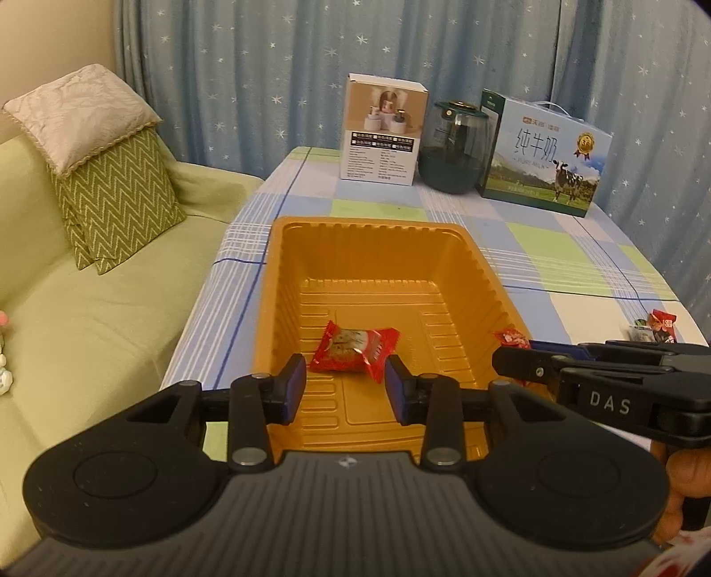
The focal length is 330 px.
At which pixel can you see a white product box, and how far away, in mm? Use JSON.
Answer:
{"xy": [383, 132], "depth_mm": 530}

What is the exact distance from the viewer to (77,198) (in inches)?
27.72

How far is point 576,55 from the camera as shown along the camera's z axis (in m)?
0.554

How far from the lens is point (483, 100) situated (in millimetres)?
557

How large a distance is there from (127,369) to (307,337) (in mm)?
570

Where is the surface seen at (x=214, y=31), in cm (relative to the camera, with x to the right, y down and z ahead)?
(-44.3, -83.2, 80.7)

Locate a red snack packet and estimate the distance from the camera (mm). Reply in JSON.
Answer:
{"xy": [353, 349], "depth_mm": 264}

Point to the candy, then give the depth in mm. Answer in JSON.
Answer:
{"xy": [510, 338], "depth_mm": 197}

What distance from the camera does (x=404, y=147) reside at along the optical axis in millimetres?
545

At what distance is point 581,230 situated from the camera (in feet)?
1.807

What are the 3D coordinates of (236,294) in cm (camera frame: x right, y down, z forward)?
(-11.9, 1.4, 34.3)

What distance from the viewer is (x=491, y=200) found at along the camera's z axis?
0.588 metres

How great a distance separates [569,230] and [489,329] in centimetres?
42.5

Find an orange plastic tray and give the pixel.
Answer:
(284,275)

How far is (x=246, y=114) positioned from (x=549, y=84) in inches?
36.66

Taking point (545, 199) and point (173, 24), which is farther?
point (173, 24)

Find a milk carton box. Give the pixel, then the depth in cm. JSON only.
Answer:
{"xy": [544, 155], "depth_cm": 52.8}

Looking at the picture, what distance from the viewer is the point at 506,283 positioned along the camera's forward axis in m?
0.397

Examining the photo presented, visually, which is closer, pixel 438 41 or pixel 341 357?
pixel 341 357

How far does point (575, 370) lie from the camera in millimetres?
121

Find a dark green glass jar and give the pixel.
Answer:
(455, 150)

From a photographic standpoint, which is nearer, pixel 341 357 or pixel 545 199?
pixel 341 357

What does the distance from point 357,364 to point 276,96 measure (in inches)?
36.04
